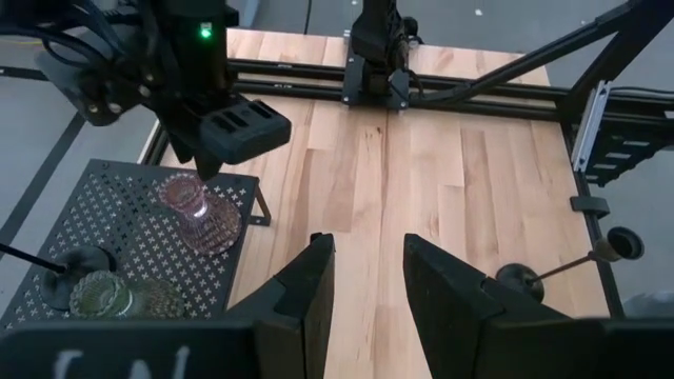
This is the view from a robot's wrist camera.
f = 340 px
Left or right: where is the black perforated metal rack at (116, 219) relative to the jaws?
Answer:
left
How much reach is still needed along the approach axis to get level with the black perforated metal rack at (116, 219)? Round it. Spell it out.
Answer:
ten inches
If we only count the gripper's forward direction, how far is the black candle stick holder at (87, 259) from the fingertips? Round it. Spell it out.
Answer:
eight inches
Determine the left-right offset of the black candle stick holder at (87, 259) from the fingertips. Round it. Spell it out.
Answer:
eleven inches left
